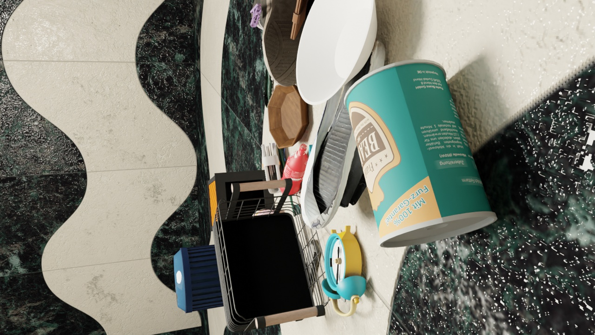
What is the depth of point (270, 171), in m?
0.933
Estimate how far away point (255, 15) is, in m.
0.722
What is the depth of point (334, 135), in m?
0.535
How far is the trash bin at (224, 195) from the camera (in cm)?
111.0
